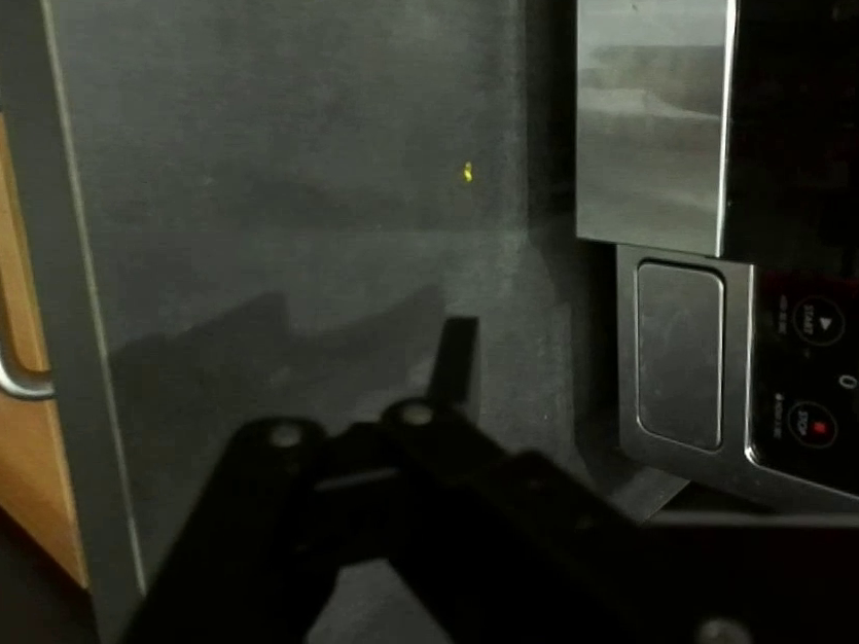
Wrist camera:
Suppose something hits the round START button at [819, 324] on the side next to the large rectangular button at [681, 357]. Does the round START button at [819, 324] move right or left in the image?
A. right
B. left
A
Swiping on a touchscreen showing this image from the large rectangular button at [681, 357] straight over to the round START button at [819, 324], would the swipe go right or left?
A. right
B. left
A
